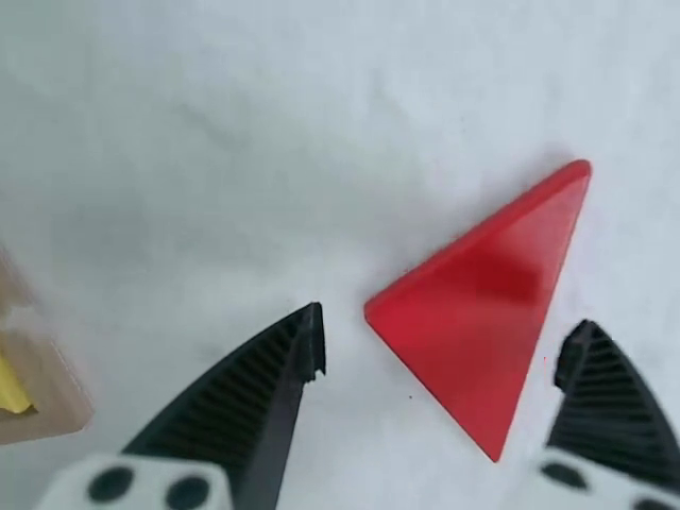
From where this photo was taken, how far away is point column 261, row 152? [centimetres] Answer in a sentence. Point column 261, row 152 appears at a camera distance of 12.5 cm.
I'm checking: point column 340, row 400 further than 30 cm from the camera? no
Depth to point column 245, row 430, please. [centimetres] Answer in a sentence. Point column 245, row 430 sits 8.9 cm from the camera.
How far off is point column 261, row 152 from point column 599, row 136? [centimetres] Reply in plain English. Straight-line distance, point column 599, row 136 to point column 261, row 152: 8.5 cm.
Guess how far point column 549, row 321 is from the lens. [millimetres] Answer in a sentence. Point column 549, row 321 lies at roughly 141 mm from the camera.
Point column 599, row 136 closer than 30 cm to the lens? yes
